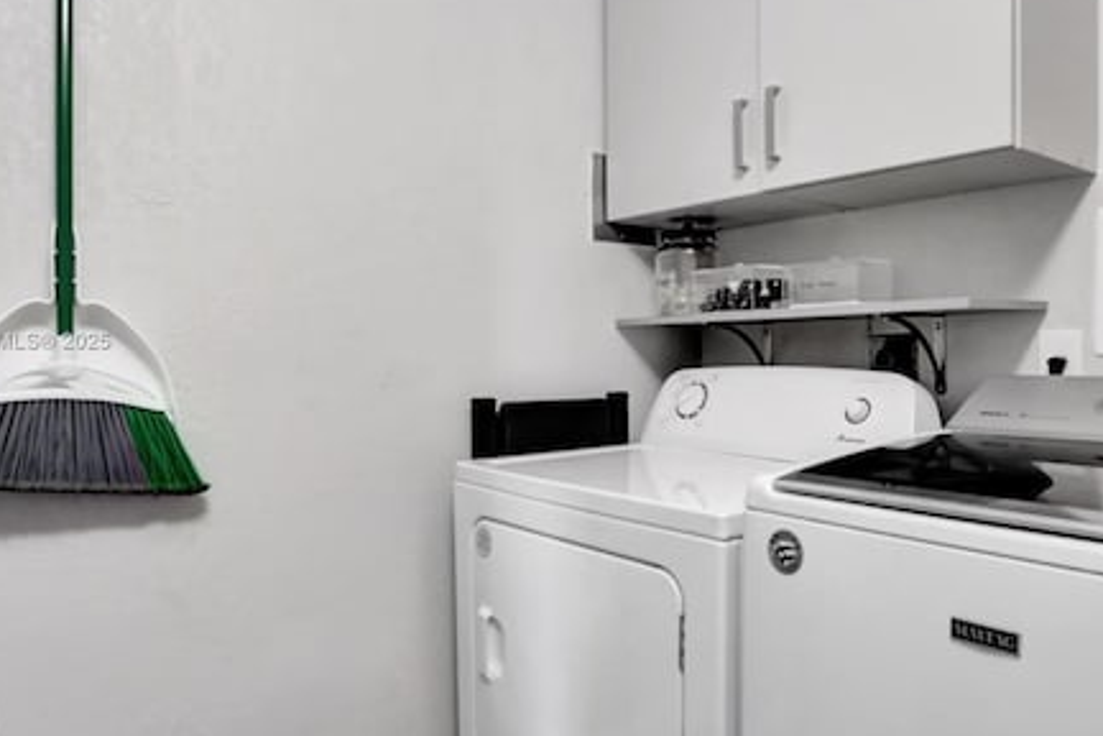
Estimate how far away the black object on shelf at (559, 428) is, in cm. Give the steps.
Edge pixels: (469, 428), (629, 419)
Actual size ≈ 38.2 cm
Size in the image = √((629 - 469)² + (428 - 419)²) = 160 px
Focal length ≈ 820 px
Depth = focal length · actual size / size in the image = 820 · 38.2 / 160 = 195.8 cm
